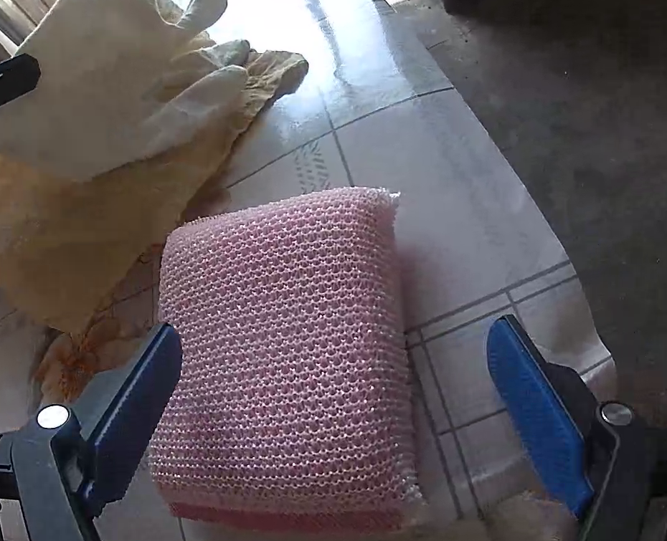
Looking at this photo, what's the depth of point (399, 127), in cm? Close to 17.6cm.
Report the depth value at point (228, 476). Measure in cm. 11.6cm.
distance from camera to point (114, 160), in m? It's about 0.197m away.
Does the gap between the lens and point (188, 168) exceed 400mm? No.
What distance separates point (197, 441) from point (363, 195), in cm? That's roughly 9.5cm.
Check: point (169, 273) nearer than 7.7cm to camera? No.
